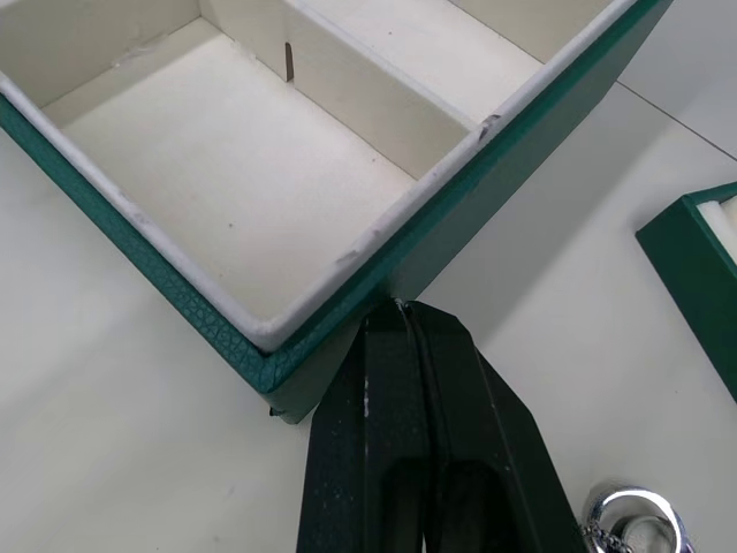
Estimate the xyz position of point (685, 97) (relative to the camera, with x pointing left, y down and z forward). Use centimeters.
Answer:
(-13.5, -7.5, 18.7)

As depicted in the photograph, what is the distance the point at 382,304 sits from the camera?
86 millimetres

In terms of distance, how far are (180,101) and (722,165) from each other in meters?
0.209

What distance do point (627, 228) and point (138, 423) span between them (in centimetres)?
16.8

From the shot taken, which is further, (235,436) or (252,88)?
(252,88)

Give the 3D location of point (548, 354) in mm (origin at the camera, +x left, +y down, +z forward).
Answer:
(-55, 24, 136)

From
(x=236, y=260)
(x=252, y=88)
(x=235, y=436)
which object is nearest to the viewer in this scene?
(x=235, y=436)

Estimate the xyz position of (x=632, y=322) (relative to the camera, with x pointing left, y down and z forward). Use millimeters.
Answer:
(-85, 15, 143)

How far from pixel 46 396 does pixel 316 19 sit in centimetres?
13.4

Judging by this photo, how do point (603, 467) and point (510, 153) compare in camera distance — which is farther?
point (603, 467)

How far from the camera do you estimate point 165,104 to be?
0.163 meters

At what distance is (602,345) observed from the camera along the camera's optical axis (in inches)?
5.46

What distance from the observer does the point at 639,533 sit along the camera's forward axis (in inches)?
4.47

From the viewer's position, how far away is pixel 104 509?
4.40 inches

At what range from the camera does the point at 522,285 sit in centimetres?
14.6

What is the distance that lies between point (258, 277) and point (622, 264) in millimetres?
121

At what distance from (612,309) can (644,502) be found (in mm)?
56

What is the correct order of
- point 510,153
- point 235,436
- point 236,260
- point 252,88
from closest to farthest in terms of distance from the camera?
1. point 510,153
2. point 235,436
3. point 236,260
4. point 252,88

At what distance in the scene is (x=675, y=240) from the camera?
141 millimetres

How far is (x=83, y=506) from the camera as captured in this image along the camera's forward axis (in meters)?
0.112

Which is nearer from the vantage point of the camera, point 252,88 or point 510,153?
point 510,153

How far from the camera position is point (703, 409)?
0.131 m

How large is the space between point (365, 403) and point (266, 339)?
0.064 feet
